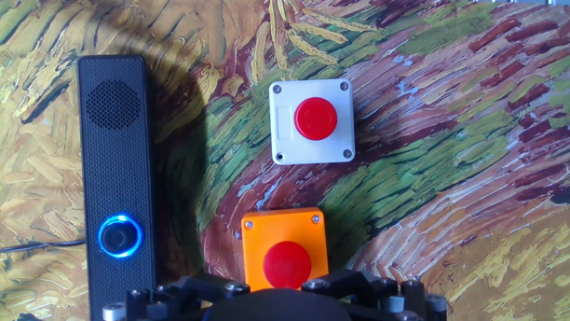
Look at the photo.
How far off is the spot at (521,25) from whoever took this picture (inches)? 16.9 in
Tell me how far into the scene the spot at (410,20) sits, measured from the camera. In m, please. 0.424 m
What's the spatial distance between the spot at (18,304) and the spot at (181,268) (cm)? 16.3 cm
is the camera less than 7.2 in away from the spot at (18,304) No
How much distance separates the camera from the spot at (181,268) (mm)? 416 mm
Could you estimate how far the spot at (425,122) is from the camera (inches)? 16.7 in
